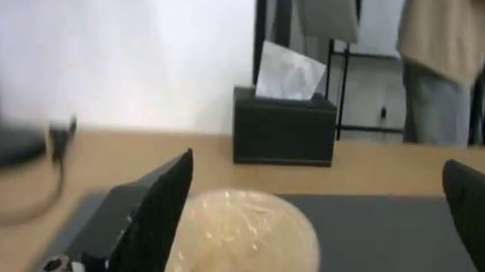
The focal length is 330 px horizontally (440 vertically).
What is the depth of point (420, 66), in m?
1.393
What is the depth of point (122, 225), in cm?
8.3
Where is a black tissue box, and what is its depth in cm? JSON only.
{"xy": [277, 132], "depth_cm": 62.6}
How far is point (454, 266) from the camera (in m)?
0.427
